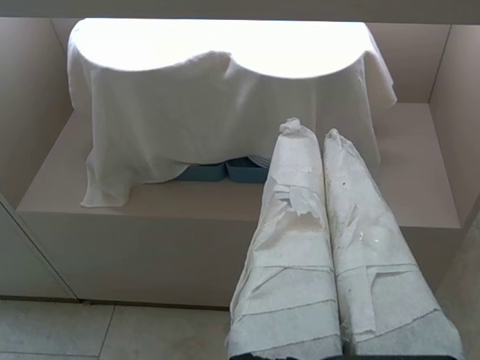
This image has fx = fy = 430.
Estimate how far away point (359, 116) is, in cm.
71.4
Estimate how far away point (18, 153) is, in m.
0.80
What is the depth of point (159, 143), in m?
0.75
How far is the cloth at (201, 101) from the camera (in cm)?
73.1
